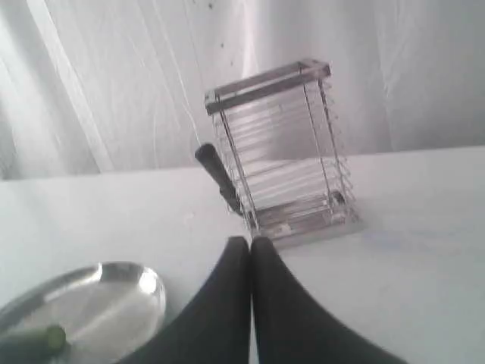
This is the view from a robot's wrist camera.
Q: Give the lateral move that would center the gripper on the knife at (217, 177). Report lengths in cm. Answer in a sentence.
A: Compared with the fingertips, the knife at (217, 177) sits off to the side by 2.8 centimetres to the left.
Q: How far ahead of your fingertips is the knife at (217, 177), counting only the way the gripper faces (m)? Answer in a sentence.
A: For the fingertips to be even with the knife at (217, 177), the arm must advance 0.343 metres.
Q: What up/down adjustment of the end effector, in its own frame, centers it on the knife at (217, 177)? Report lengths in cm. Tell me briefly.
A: Shift 10.7 centimetres down.
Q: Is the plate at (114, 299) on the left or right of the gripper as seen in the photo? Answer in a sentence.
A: To grasp the plate at (114, 299), the jaws have to slide left.
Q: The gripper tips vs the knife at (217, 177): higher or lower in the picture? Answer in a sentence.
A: In the picture, the gripper tips appear lower than the knife at (217, 177).
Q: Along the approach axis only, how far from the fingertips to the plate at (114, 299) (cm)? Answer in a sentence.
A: The plate at (114, 299) lies ahead of the gripper tips, along the gripper axis, by 29.1 centimetres.
